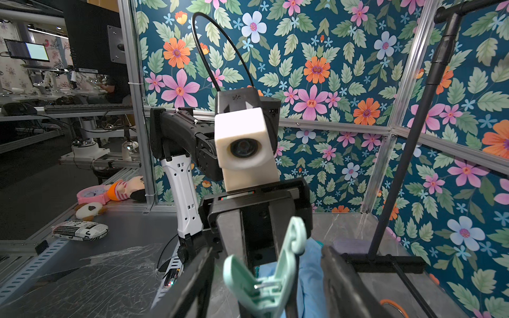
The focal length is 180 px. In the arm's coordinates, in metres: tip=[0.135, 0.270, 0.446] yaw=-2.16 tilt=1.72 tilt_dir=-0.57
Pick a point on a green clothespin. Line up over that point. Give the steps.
Green clothespin: pixel (264, 286)
Going straight down, the gripper lands at: (261, 275)
Offset right in the image ≈ 0.002 m
Offset up in the image ≈ -0.005 m
Image right, in the arm's axes = (cos(yaw), sin(yaw)) = (cos(-2.16), sin(-2.16)) = (-0.556, -0.831)
Image up, in the arm's axes = (-sin(yaw), cos(yaw)) = (0.831, -0.556)
Move = offset right × image right + offset up × image up = 0.002 × (-0.556, -0.831) + (-0.005) × (0.831, -0.556) = (-0.005, 0.001) m
New position = tip + move = (0.135, 0.270) + (-0.005, 0.001) = (0.130, 0.271) m
Distance to move = √((-0.005)² + 0.001²) = 0.005 m
Lined up before the move (within 0.02 m)? 0.005 < 0.02, so yes
